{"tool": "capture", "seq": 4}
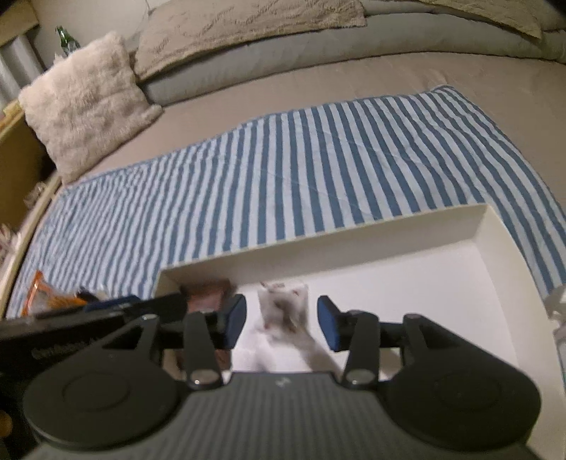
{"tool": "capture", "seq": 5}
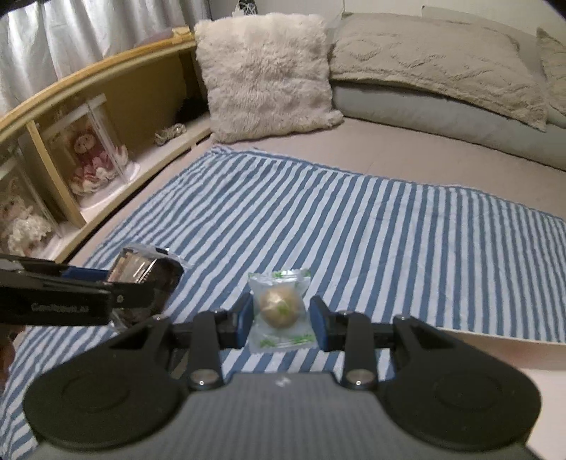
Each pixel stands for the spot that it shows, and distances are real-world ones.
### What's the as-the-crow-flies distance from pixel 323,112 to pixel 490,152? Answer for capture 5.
48 cm

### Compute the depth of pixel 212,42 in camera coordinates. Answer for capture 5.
49 cm

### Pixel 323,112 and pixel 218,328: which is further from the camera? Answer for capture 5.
pixel 323,112

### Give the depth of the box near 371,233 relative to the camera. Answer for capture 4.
21 cm

